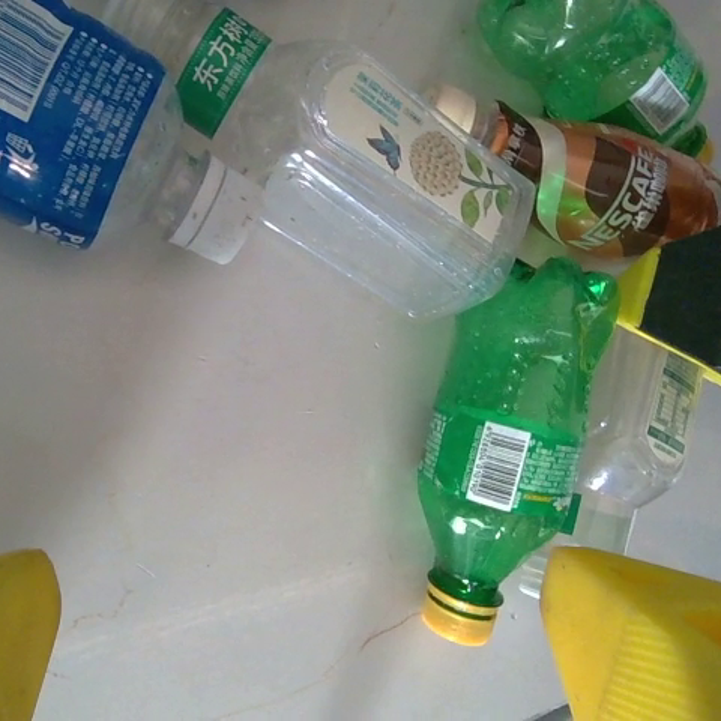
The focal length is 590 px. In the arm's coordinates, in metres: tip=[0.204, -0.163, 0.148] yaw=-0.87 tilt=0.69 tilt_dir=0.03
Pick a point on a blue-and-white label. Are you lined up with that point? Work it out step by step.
Blue-and-white label: pixel (45, 98)
Going straight down, the gripper lands at: (129, 483)
Gap right in the picture: about -0.034 m
Gap up in the picture: about 0.105 m
Picture right, in the arm's axes = (cos(yaw), sin(yaw)) = (cos(-0.87), sin(-0.87)) = (0.645, -0.764)
Picture up, in the arm's axes = (-sin(yaw), cos(yaw)) = (0.764, 0.645)
Move = gap right * picture right + gap up * picture up = -0.034 * (0.645, -0.764) + 0.105 * (0.764, 0.645) = (0.058, 0.094) m
Goal = tip + move = (0.204, -0.163) + (0.058, 0.094) = (0.262, -0.069) m
Distance to move = sqrt(0.058^2 + 0.094^2) = 0.110 m
Lined up (within 0.02 m)? 0.110 >= 0.02, so no
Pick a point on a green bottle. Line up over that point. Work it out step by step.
Green bottle: pixel (496, 473)
Going straight down, the gripper lands at: (129, 483)
Gap right in the picture: about 0.123 m
Gap up in the picture: about 0.001 m
Picture right, in the arm's axes = (cos(yaw), sin(yaw)) = (cos(-0.87), sin(-0.87)) = (0.645, -0.764)
Picture up, in the arm's axes = (-sin(yaw), cos(yaw)) = (0.764, 0.645)
Move = gap right * picture right + gap up * picture up = 0.123 * (0.645, -0.764) + 0.001 * (0.764, 0.645) = (0.080, -0.093) m
Goal = tip + move = (0.204, -0.163) + (0.080, -0.093) = (0.284, -0.256) m
Distance to move = sqrt(0.080^2 + (-0.093)^2) = 0.123 m
Lined up already (within 0.02 m)? 0.123 >= 0.02, so no
